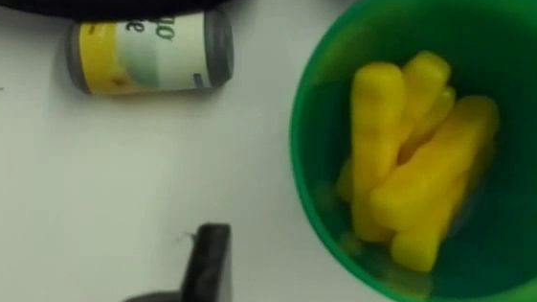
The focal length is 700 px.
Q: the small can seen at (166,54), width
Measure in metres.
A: Roughly 0.024 metres.
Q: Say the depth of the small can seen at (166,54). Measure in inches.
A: 9.1 inches, roughly.
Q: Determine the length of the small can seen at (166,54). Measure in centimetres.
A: Around 5.5 centimetres, longest side.
